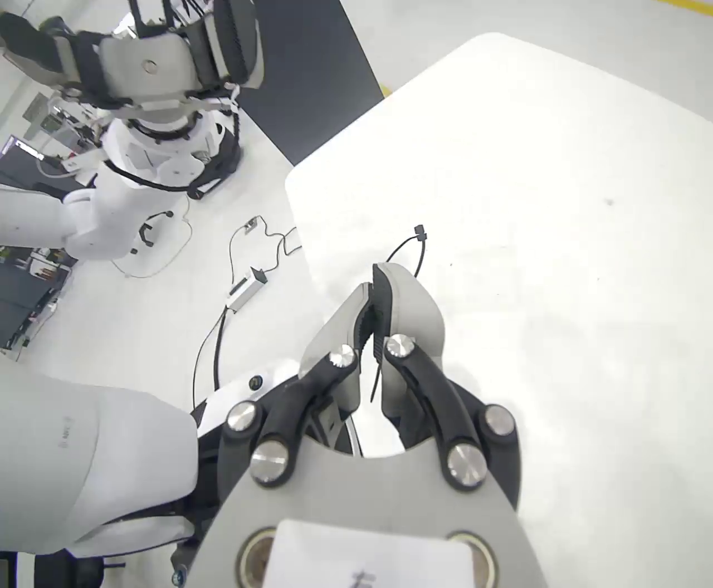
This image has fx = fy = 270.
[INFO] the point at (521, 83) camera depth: 18.0 inches.
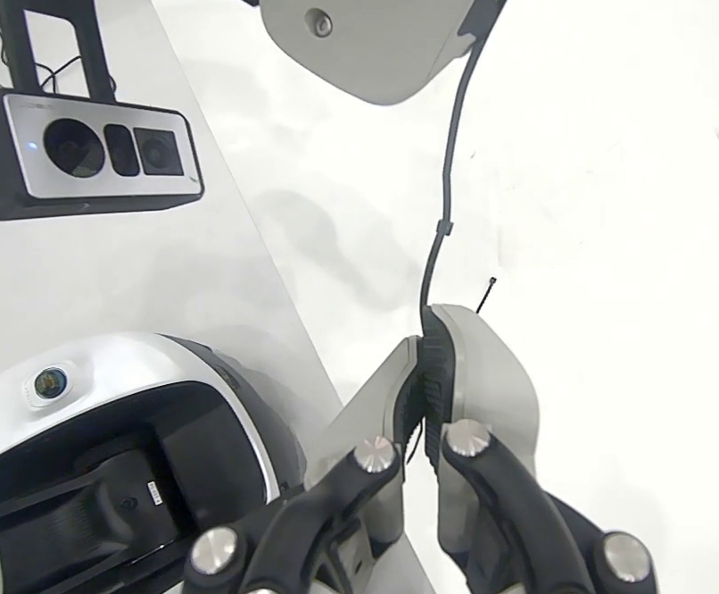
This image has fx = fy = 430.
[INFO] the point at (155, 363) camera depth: 28.5 inches.
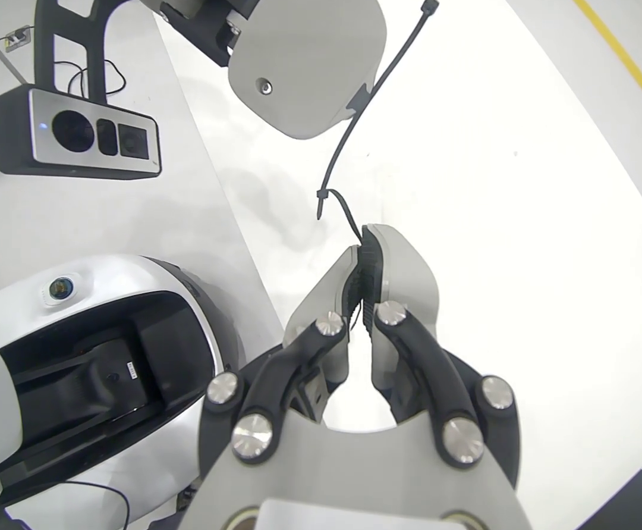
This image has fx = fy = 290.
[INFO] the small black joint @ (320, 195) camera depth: 14.5 inches.
